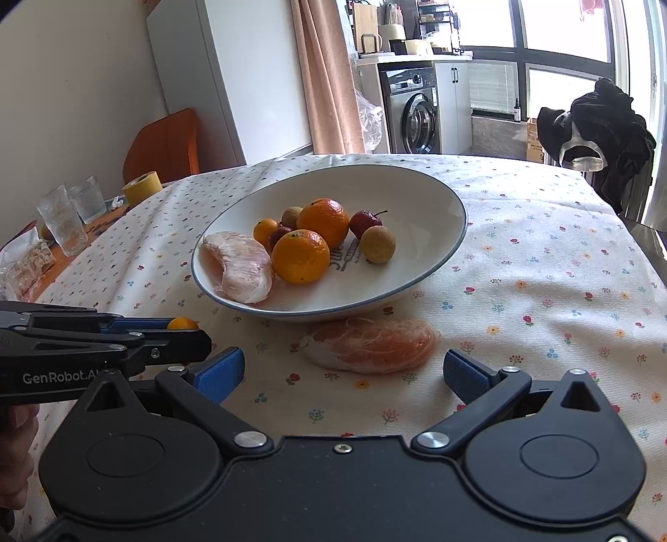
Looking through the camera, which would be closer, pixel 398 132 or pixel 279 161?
pixel 279 161

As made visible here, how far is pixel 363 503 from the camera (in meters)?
0.04

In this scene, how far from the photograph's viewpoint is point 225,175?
51.0cm

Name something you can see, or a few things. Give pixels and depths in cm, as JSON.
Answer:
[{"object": "washing machine", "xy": [417, 113], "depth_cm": 163.2}]

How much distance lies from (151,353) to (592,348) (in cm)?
23.5

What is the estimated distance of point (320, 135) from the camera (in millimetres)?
1162

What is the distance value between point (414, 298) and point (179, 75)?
1.27 metres

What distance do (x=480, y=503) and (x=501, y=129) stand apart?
111.32 inches

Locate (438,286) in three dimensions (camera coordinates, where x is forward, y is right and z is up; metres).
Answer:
(0.201, 0.065, -0.008)

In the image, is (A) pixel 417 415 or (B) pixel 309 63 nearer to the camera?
(A) pixel 417 415

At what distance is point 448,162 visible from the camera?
383mm

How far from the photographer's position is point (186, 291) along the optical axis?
0.793ft

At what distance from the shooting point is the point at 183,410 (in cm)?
6.6

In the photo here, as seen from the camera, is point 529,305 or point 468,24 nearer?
point 529,305

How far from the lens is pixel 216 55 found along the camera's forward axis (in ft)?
2.46

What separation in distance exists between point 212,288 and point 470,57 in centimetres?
273.5

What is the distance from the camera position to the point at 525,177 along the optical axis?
0.32 metres

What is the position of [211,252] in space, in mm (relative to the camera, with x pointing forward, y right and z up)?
(215, -96, 17)
